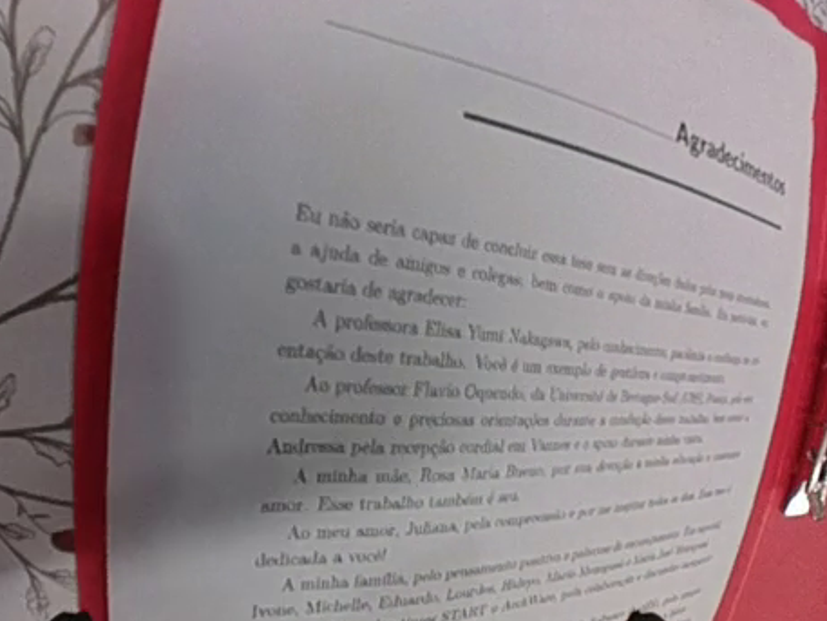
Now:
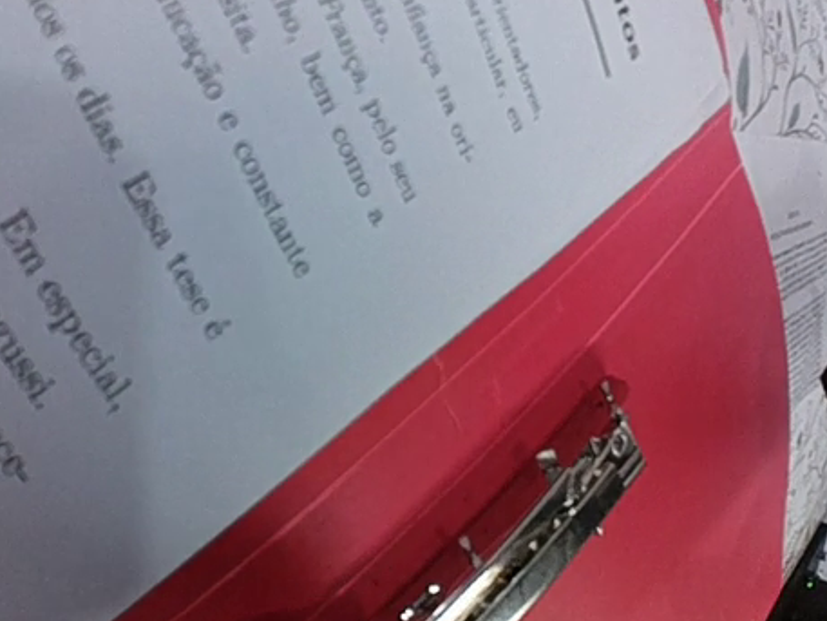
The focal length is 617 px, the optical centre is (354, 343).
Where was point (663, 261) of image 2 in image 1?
out of view
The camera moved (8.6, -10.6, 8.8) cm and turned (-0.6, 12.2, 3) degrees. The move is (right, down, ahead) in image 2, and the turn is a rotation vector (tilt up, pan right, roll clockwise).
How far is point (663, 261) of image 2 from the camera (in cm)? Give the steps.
Same point in image 1: out of view, so can't triangulate
Depth ≈ 15.0 cm
